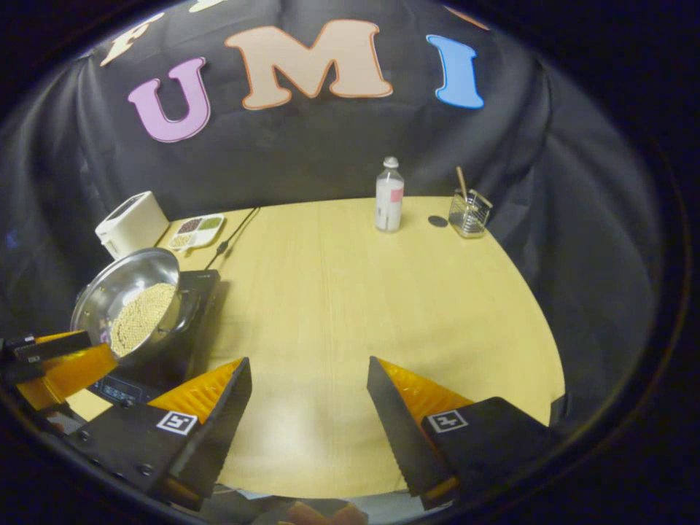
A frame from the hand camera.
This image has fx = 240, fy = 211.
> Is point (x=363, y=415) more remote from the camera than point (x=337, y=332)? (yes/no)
No
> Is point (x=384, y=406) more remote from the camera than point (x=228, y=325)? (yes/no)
No
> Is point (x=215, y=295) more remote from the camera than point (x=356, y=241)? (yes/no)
No
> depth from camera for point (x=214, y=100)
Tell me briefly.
I'd say 15.0in.
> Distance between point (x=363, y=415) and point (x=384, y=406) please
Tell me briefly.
The distance is about 7.5in.
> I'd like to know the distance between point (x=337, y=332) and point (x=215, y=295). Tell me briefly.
It comes to 10.1in.
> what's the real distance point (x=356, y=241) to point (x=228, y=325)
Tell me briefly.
Best guess: 13.1in.
